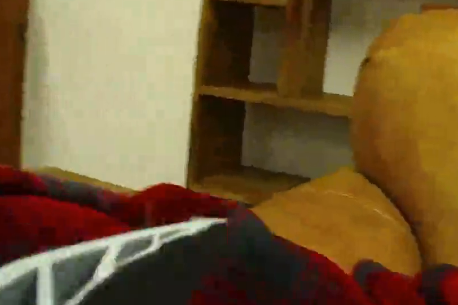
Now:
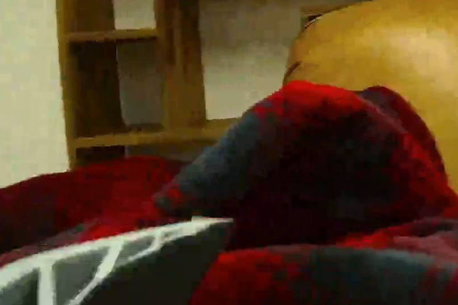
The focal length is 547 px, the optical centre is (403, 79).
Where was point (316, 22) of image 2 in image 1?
[402, 19]
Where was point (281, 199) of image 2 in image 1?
moved
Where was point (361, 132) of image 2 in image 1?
moved
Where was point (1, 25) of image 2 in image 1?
out of view
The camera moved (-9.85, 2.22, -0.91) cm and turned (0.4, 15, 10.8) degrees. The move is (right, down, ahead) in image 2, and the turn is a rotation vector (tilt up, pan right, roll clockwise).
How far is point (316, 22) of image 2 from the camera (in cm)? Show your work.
In image 1: (402, 19)
Lens distortion: small
Without the rotation = (402, 19) rotated by (-0.4, -15, -10.8) degrees = (245, 36)
Shift in x = 245 − 316 = -71 px
Pixels from centre = 245 − 403 = -158 px
Depth = (focal length × move right − pixels from centre × move ahead) ÷ shift = (547 × (-9.85) − (-158) × (-0.91)) ÷ (-71) = (-5387.95 − 143.78) ÷ (-71) = -5531.73 ÷ (-71) = 77.9 cm
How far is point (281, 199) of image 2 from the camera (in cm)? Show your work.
In image 1: it moved, so can't triangulate
Depth ≈ 28.0 cm
